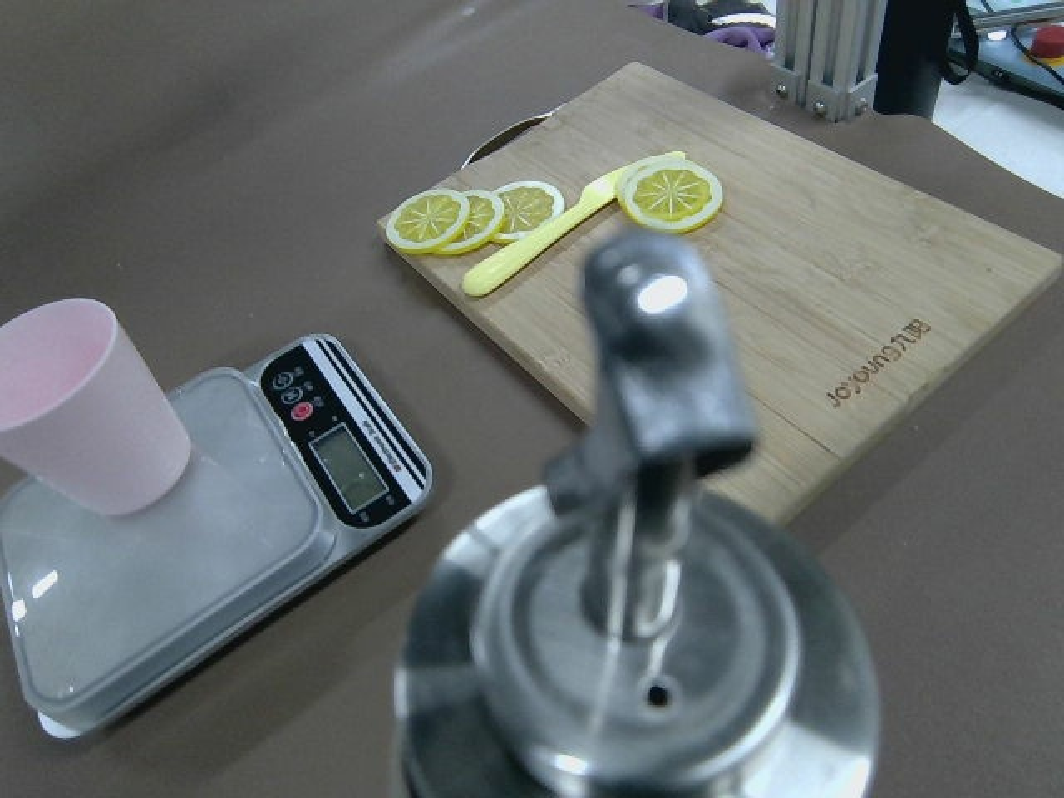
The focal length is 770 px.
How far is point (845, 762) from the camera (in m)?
0.142
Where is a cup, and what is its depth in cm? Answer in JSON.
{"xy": [90, 424], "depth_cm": 32.0}
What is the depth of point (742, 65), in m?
0.576
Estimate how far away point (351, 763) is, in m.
0.322
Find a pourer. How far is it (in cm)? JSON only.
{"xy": [622, 635], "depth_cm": 14.0}
